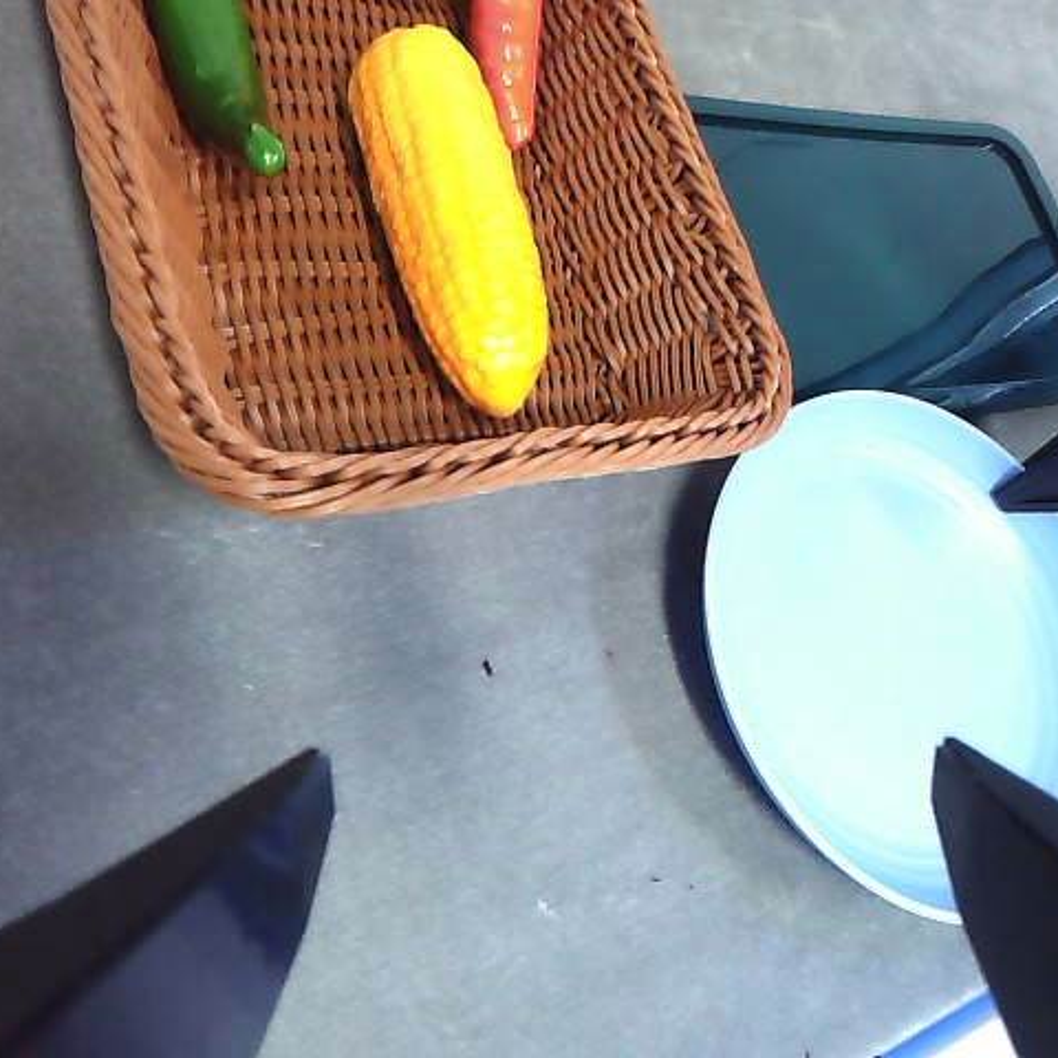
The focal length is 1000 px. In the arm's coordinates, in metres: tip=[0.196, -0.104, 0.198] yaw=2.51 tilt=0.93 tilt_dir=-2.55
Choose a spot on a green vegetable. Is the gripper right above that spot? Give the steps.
Green vegetable: pixel (214, 76)
Spot straight below the gripper: (353, 942)
Offset right in the image ≈ -0.084 m
Offset up in the image ≈ 0.238 m
Image right, in the arm's axes = (cos(yaw), sin(yaw)) = (cos(2.51), sin(2.51)) = (-0.807, 0.590)
Image up, in the arm's axes = (-sin(yaw), cos(yaw)) = (-0.590, -0.807)
Move = offset right × image right + offset up × image up = -0.084 × (-0.807, 0.590) + 0.238 × (-0.590, -0.807) = (-0.073, -0.242) m
Target = tip + move = (0.196, -0.104) + (-0.073, -0.242) = (0.123, -0.346) m
Distance to move = √((-0.073)² + (-0.242)²) = 0.253 m
Lined up (within 0.02 m)? 0.253 ≥ 0.02, so no
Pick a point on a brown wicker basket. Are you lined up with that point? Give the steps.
Brown wicker basket: pixel (664, 265)
Spot straight below the gripper: (353, 942)
Offset right in the image ≈ 0.069 m
Offset up in the image ≈ 0.219 m
Image right, in the arm's axes = (cos(yaw), sin(yaw)) = (cos(2.51), sin(2.51)) = (-0.807, 0.590)
Image up, in the arm's axes = (-sin(yaw), cos(yaw)) = (-0.590, -0.807)
Move = offset right × image right + offset up × image up = 0.069 × (-0.807, 0.590) + 0.219 × (-0.590, -0.807) = (-0.185, -0.136) m
Target = tip + move = (0.196, -0.104) + (-0.185, -0.136) = (0.011, -0.240) m
Distance to move = √((-0.185)² + (-0.136)²) = 0.230 m
Lined up (within 0.02 m)? 0.230 ≥ 0.02, so no
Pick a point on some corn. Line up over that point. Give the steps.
Corn: pixel (448, 210)
Spot straight below the gripper: (353, 942)
Offset right in the image ≈ -0.011 m, ignoring height (the point only appears right of the landing spot because of the viewpoint)
Offset up in the image ≈ 0.199 m
Image right, in the arm's axes = (cos(yaw), sin(yaw)) = (cos(2.51), sin(2.51)) = (-0.807, 0.590)
Image up, in the arm's axes = (-sin(yaw), cos(yaw)) = (-0.590, -0.807)
Move = offset right × image right + offset up × image up = -0.011 × (-0.807, 0.590) + 0.199 × (-0.590, -0.807) = (-0.109, -0.167) m
Target = tip + move = (0.196, -0.104) + (-0.109, -0.167) = (0.087, -0.271) m
Distance to move = √((-0.109)² + (-0.167)²) = 0.199 m
Lined up before the move (within 0.02 m)? 0.199 ≥ 0.02, so no
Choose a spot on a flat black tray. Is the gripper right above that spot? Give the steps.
Flat black tray: pixel (884, 245)
Spot straight below the gripper: (353, 942)
Offset right in the image ≈ 0.209 m
Offset up in the image ≈ 0.320 m
Image right, in the arm's axes = (cos(yaw), sin(yaw)) = (cos(2.51), sin(2.51)) = (-0.807, 0.590)
Image up, in the arm's axes = (-sin(yaw), cos(yaw)) = (-0.590, -0.807)
Move = offset right × image right + offset up × image up = 0.209 × (-0.807, 0.590) + 0.320 × (-0.590, -0.807) = (-0.357, -0.135) m
Target = tip + move = (0.196, -0.104) + (-0.357, -0.135) = (-0.161, -0.239) m
Distance to move = √((-0.357)² + (-0.135)²) = 0.382 m
Lined up (within 0.02 m)? 0.382 ≥ 0.02, so no
